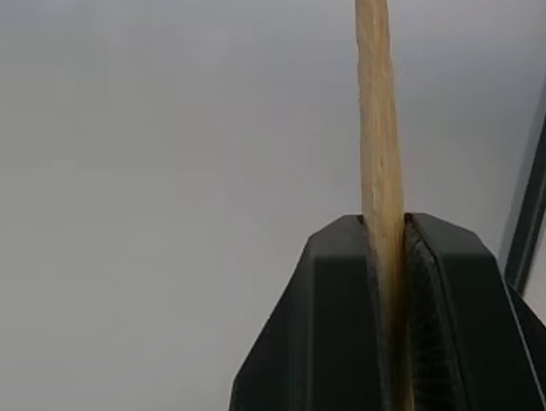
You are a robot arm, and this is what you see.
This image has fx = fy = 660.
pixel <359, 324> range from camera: 68 millimetres
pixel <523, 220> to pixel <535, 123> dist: 115 millimetres
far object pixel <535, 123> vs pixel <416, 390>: Pixel <535, 123>
